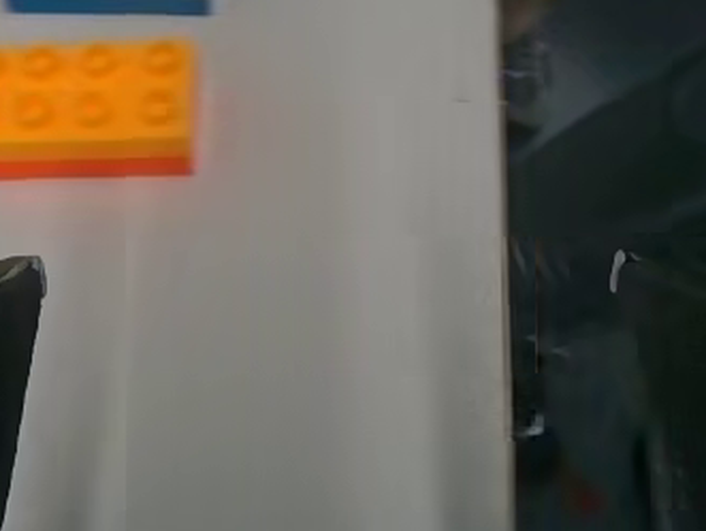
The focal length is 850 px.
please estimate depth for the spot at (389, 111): 225 millimeters
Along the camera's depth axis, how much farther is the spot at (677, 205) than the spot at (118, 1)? 179 millimeters
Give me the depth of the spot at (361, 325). 197 millimeters
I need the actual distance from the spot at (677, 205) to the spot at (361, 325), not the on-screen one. 266 millimeters
